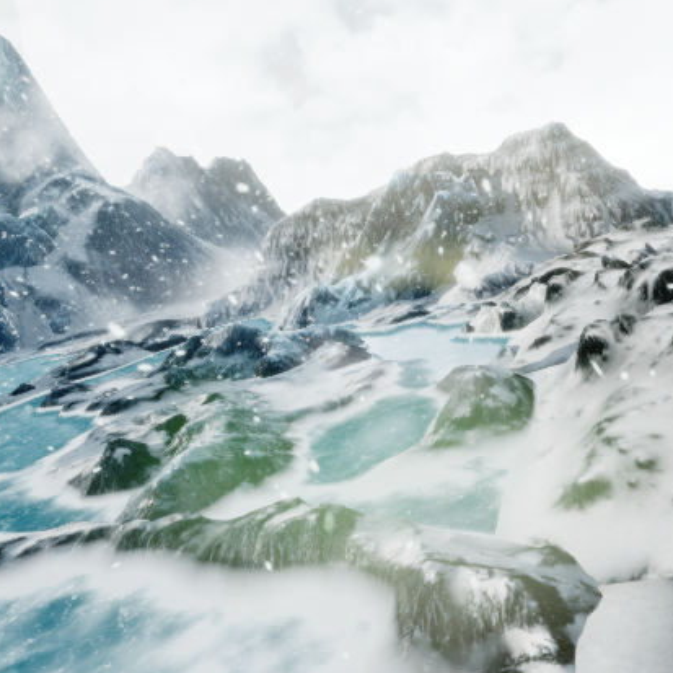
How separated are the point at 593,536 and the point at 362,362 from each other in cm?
789

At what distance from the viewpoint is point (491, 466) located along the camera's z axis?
5.62 meters

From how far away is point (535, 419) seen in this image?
6.33 meters

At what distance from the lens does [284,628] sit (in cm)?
430

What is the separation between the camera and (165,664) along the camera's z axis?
14.4ft

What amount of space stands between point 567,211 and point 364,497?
16355 millimetres

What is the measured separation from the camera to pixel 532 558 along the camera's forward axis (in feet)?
12.2

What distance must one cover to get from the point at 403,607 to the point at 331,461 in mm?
3743

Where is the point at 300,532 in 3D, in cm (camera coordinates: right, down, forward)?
(-29, 173, 481)

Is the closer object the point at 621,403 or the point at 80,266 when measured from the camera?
the point at 621,403

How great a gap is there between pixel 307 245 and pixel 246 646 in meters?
23.9

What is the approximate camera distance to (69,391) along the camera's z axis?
50.6 ft

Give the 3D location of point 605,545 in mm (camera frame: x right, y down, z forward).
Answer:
(1942, 1498, 3618)

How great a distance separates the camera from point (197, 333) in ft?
49.4

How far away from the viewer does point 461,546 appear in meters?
4.19

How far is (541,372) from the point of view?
26.2ft

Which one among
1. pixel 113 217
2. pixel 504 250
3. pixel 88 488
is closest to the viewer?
pixel 88 488

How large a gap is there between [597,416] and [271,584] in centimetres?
357

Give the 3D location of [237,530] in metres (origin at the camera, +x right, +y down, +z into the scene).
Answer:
(-0.91, 1.84, 5.21)

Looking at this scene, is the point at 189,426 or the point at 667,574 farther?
the point at 189,426

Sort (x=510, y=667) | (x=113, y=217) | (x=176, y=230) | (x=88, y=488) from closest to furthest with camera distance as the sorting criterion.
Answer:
1. (x=510, y=667)
2. (x=88, y=488)
3. (x=113, y=217)
4. (x=176, y=230)

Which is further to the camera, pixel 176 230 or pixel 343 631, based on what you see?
pixel 176 230

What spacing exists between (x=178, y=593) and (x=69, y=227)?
165ft
